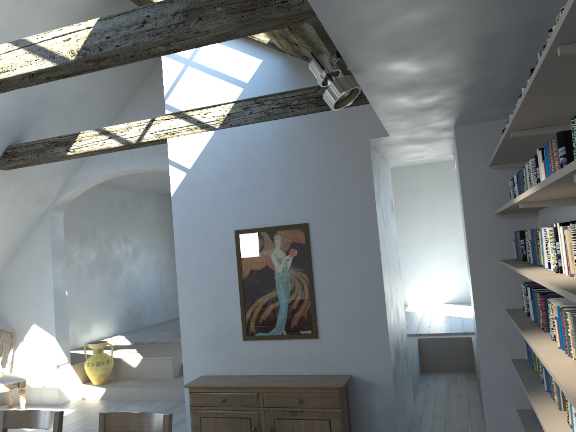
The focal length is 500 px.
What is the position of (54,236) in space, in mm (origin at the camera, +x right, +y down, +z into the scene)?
(-3344, 294, 7137)

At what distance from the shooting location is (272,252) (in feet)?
15.3

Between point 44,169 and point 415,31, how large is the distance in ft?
18.5

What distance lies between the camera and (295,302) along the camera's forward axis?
4576mm

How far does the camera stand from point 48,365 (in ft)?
22.9

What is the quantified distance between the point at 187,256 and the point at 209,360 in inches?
40.7

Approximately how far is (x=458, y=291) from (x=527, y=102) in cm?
865

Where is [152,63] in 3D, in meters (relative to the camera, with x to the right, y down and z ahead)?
(-1.79, -2.01, 6.56)

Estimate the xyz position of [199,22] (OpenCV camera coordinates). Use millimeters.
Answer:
(-490, -1079, 2779)

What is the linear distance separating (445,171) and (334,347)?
691 cm

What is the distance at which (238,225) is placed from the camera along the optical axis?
4791 millimetres

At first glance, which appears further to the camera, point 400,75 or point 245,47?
point 245,47

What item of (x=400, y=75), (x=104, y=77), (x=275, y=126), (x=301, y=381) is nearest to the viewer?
(x=400, y=75)

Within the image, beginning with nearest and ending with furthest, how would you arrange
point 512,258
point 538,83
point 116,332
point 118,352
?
point 538,83, point 512,258, point 118,352, point 116,332

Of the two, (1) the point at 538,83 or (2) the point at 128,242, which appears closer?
(1) the point at 538,83

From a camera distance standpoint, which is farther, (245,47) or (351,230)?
(245,47)

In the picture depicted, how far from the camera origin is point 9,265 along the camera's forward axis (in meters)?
7.28

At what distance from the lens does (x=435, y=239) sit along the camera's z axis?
10388 millimetres

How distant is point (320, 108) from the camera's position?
460 cm

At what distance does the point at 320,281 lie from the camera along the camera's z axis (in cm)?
451

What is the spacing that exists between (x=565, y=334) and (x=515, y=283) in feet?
5.47

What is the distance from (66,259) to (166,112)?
481 centimetres
